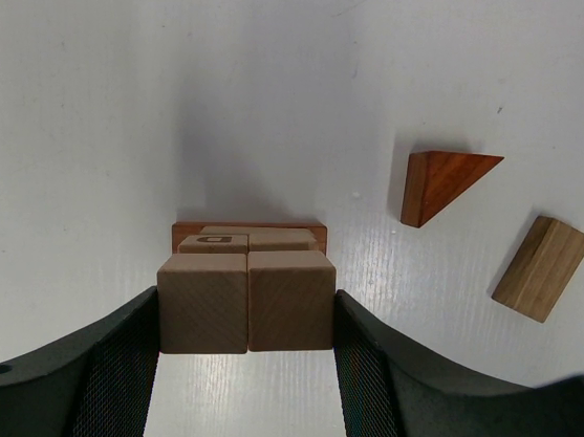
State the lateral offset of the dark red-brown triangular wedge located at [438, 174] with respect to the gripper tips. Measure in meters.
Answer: About 0.098 m to the right, I think.
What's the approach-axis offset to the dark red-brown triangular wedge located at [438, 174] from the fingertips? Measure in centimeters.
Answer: About 9.0 cm along the axis.
